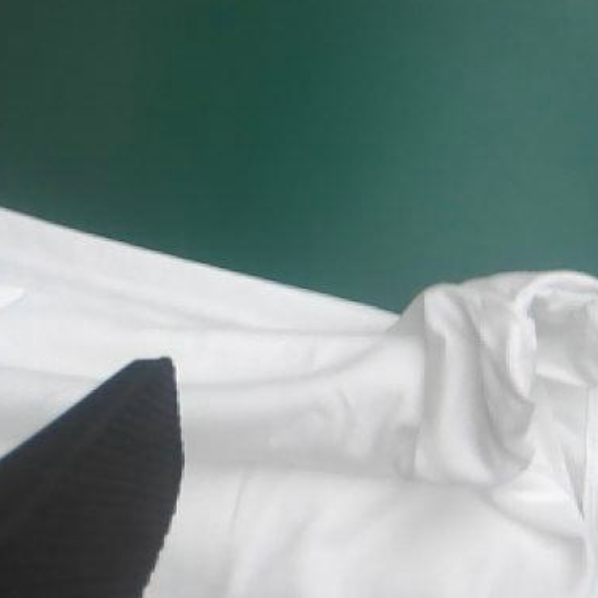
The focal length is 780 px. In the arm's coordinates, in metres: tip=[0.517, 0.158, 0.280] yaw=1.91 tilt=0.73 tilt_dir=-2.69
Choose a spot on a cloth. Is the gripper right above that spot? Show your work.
Cloth: at (409, 466)
Where the gripper would land: (430, 468)
Error right in the image ≈ -0.007 m
Error up in the image ≈ 0.000 m
Image right, in the arm's axes = (cos(yaw), sin(yaw)) = (cos(1.91), sin(1.91)) = (-0.333, 0.943)
Image up, in the arm's axes = (-sin(yaw), cos(yaw)) = (-0.943, -0.333)
Move = error right · image right + error up · image up = -0.007 · (-0.333, 0.943) + 0.000 · (-0.943, -0.333) = (0.002, -0.007) m
Goal = tip + move = (0.517, 0.158) + (0.002, -0.007) = (0.519, 0.151) m
Length of the move = √(0.002² + (-0.007)²) = 0.007 m
Lined up (within 0.02 m)? 0.007 < 0.02, so yes
